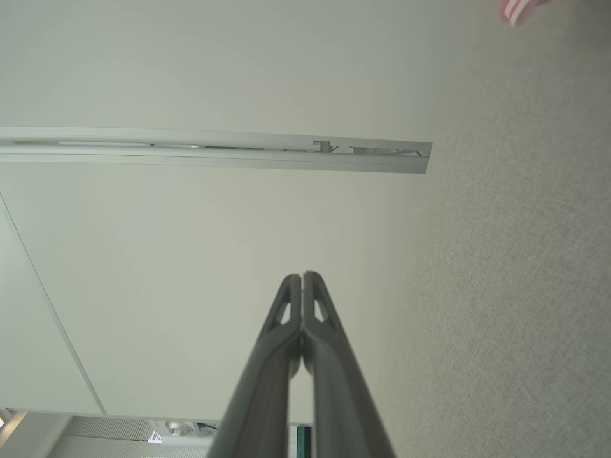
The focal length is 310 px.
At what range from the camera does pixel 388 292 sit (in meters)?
0.857

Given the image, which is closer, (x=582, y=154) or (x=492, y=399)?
(x=582, y=154)

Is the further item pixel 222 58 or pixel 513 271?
pixel 222 58

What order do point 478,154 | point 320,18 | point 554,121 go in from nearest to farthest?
point 554,121
point 478,154
point 320,18

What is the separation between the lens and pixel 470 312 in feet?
0.867

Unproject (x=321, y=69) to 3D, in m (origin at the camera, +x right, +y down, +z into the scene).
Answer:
(0.031, -0.328, 0.665)

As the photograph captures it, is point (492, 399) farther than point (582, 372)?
Yes

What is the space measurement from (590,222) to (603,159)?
31mm

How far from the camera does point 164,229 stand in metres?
0.812

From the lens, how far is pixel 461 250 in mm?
284

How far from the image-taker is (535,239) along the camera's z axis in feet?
0.637

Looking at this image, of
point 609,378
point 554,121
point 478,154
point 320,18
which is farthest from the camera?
point 320,18

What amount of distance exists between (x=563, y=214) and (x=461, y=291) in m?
0.123

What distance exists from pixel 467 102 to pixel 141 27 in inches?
26.05

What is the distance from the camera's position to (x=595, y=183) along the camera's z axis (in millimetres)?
156

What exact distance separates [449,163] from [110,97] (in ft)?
2.386

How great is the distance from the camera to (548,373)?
175mm

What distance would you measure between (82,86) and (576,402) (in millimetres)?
929

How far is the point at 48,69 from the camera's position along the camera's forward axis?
0.680 meters

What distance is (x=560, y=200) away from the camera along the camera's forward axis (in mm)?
177

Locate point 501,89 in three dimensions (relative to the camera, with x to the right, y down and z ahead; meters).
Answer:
(0.147, -0.105, 0.243)

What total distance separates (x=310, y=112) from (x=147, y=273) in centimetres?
61.5

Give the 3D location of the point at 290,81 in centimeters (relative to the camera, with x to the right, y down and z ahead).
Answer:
(-3.2, -31.1, 67.9)
